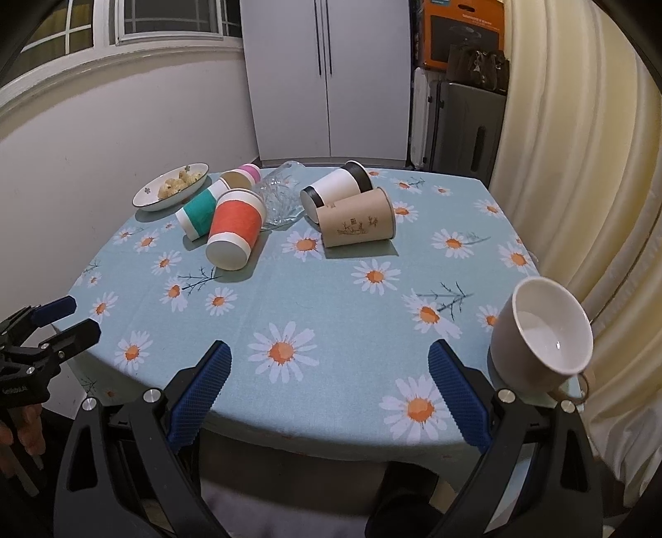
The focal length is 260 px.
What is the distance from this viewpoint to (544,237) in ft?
2.46

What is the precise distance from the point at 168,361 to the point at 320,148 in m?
1.60

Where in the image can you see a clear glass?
(281, 197)

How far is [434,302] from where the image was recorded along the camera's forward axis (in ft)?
0.83

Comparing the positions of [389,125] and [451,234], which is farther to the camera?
[389,125]

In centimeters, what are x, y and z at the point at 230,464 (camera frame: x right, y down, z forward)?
(-23.7, 46.2, 45.6)

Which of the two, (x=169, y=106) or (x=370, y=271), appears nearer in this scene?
(x=370, y=271)

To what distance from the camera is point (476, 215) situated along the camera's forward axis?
14.56 inches

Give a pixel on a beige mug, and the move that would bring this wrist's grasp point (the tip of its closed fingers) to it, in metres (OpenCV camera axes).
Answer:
(538, 335), offset (0.216, 0.026, 0.061)

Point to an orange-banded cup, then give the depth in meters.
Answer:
(235, 230), 0.278 meters

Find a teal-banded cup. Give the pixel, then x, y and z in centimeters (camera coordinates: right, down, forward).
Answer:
[199,215], at (-18.8, -8.6, 33.0)

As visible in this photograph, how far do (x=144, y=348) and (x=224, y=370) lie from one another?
209 mm

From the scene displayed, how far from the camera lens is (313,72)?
3.771 ft

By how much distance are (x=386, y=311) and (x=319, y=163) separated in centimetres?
156.5

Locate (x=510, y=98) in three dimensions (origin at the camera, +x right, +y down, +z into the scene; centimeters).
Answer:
(77.5, -75.0, 66.2)

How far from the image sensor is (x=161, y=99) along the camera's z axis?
0.67 metres

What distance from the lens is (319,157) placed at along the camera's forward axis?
156.6cm

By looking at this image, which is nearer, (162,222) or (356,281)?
(356,281)

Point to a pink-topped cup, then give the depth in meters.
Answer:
[244, 176], 0.369 meters

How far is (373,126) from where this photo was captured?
136.0 cm

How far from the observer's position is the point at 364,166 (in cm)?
156.4

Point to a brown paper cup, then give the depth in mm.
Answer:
[358, 224], 289 mm

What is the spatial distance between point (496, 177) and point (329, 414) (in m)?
1.20
